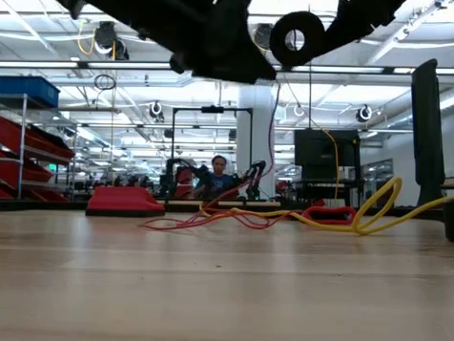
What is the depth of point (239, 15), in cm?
25.1
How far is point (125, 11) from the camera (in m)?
0.295
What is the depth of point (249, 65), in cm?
32.0
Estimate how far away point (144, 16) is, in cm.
29.5
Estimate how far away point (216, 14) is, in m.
0.247
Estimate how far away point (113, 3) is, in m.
0.290
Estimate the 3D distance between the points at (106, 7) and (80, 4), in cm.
2.4
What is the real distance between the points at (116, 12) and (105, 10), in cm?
1.2
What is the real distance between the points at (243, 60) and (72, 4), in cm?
16.7
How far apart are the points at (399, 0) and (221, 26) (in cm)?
24.3
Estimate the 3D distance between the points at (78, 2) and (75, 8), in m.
0.006
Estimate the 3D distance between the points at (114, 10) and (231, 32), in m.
0.123
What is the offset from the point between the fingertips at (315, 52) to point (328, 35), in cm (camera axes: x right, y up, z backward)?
0.8, 1.1, 2.6
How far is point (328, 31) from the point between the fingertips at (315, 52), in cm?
3.4
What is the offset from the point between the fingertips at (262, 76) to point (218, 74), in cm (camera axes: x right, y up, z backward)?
-5.1, 0.6, -1.3
